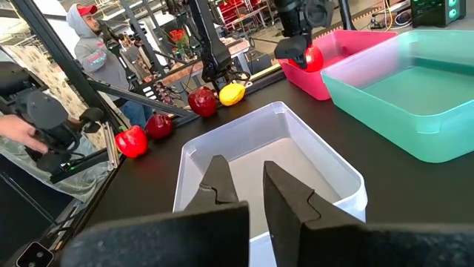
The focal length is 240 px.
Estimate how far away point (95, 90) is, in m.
0.762
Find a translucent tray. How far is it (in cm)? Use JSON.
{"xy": [269, 136], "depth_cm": 46.7}
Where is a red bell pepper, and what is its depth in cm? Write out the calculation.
Pixel: (130, 139)
Endpoints: (119, 150), (145, 135)
Size in the image = √((145 − 119)² + (150 − 135)²) = 30 px
Physical size ≈ 8.2 cm
Depth = focal length × physical size ÷ size in the image = 240 × 8.2 ÷ 30 = 65.6 cm
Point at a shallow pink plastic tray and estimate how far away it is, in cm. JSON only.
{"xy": [343, 43], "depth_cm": 70.9}
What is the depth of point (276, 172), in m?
0.092
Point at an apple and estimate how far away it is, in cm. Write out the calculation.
Pixel: (201, 99)
Endpoints: (197, 89), (207, 115)
Size in the image = √((207 − 197)² + (115 − 89)²) = 28 px
Physical size ≈ 8.6 cm
Depth = focal length × physical size ÷ size in the image = 240 × 8.6 ÷ 28 = 73.7 cm
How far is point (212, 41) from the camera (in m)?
0.671
